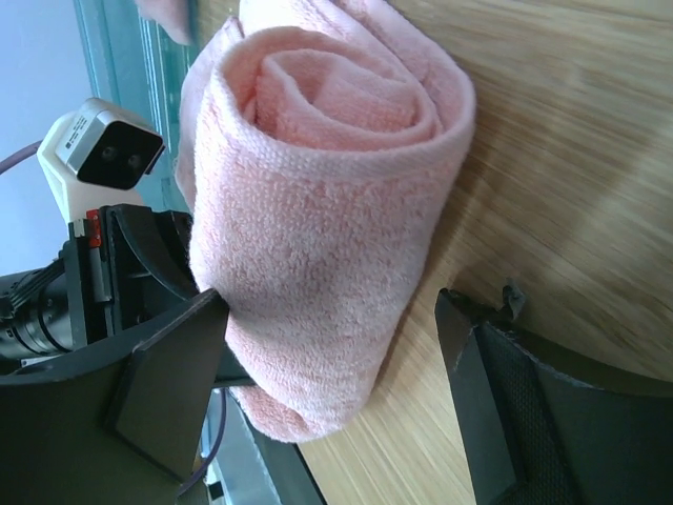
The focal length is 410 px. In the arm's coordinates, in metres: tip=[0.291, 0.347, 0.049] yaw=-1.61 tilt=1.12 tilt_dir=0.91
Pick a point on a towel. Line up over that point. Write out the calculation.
Towel: at (328, 116)
Going straight down, the gripper lands at: (410, 281)
Gap right in the picture ~ 0.016 m (measured parallel to the ground, though from here the point appears left of the landing spot)
Gap up in the picture ~ 0.064 m
Picture right, in the arm's axes = (cos(yaw), sin(yaw)) = (cos(-1.61), sin(-1.61)) = (-0.039, -0.999)
Picture up, in the arm's axes = (-sin(yaw), cos(yaw)) = (0.999, -0.039)
Move = gap right * picture right + gap up * picture up = 0.016 * (-0.039, -0.999) + 0.064 * (0.999, -0.039) = (0.063, -0.018) m
Target = tip + move = (0.291, 0.347) + (0.063, -0.018) = (0.354, 0.329) m
Length of the move = sqrt(0.063**2 + (-0.018)**2) = 0.066 m
Lined up already (within 0.02 m)? 0.066 >= 0.02, so no
